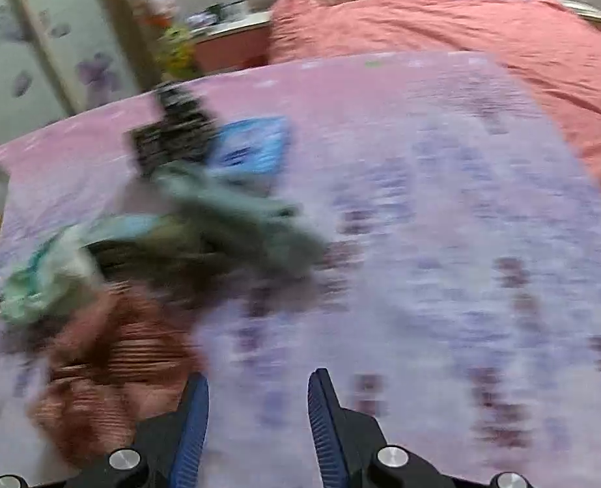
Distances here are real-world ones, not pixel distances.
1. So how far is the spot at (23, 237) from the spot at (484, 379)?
13.7 in
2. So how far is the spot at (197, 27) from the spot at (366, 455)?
84.4 in
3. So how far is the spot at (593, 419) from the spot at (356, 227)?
6.1 in
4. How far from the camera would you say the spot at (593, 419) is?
4.8 in
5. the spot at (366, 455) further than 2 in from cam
Yes
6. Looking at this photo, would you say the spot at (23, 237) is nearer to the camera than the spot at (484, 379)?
No
